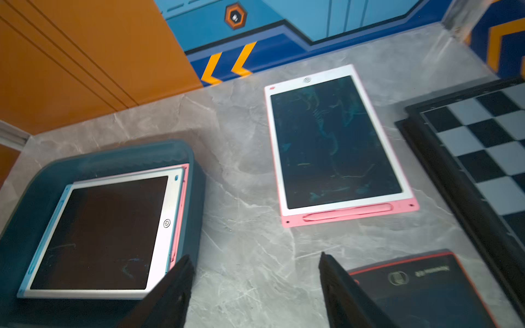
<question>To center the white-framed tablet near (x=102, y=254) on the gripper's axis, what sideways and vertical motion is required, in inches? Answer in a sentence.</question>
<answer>Move 10.2 inches left and 7.1 inches down.</answer>
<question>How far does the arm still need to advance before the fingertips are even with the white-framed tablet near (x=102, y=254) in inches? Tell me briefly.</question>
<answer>Roughly 5.7 inches.</answer>
